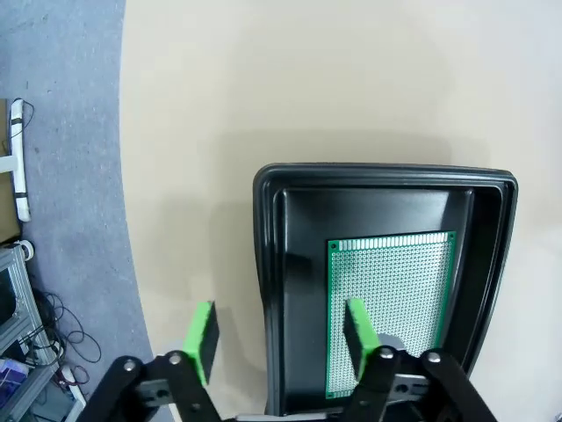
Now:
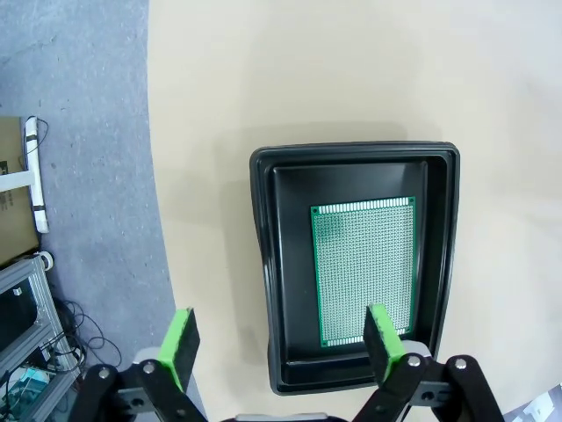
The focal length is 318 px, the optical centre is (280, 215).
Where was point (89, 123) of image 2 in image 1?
[75, 108]
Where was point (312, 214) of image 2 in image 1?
[329, 251]
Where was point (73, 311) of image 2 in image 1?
[52, 303]
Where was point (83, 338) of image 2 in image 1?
[63, 332]
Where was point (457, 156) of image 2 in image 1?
[515, 189]
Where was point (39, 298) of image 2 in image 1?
[18, 289]
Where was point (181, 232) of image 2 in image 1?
[158, 264]
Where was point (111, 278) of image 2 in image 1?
[92, 271]
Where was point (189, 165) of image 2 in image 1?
[170, 178]
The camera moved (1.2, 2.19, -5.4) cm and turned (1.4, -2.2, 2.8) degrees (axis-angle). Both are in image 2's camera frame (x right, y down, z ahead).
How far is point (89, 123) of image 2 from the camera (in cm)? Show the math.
In image 1: (75, 108)
Lens distortion: too large to triangulate
Depth ≈ 97.8 cm
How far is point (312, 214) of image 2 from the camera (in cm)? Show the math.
In image 1: (329, 251)
Lens distortion: small
With the camera's turn undone = (329, 251) rotated by (-1.4, 2.2, -2.8) degrees = (344, 256)
Disparity in y = 256 - 214 = 42 px
Pixels from centre = 256 - 215 = 41 px
Depth = (focal length * move down - pixels from centre * move ahead) / disparity = (318 * 2.19 - 41 * (-5.4)) / 42 = (696.42 - (-221.4)) / 42 = 917.82 / 42 = 21.9 cm
